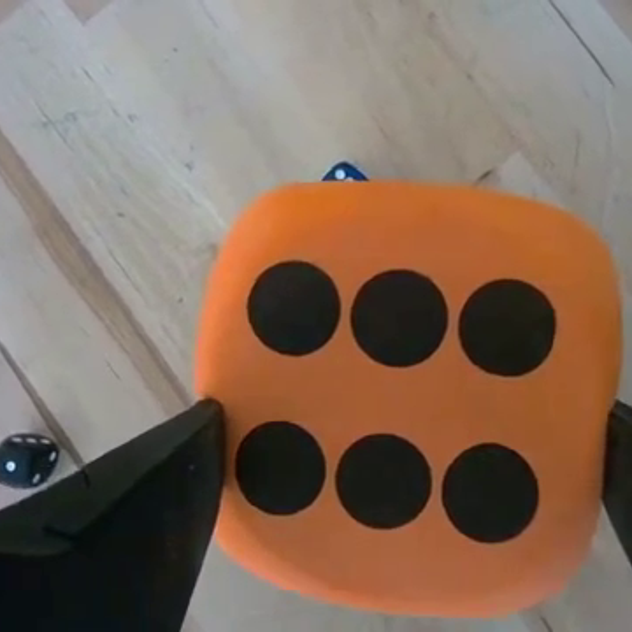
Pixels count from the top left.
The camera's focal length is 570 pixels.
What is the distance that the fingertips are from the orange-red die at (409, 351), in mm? 18 mm
